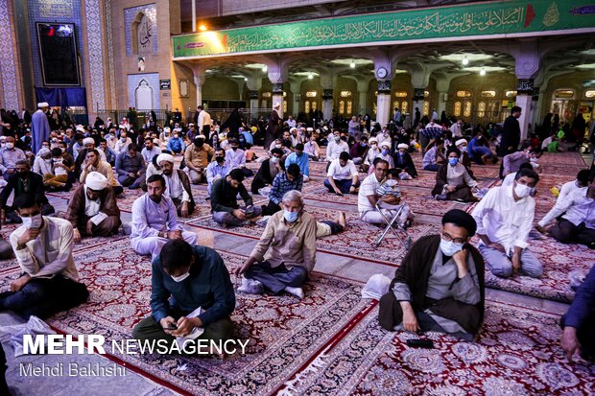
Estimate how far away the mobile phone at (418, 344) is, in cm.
225.2
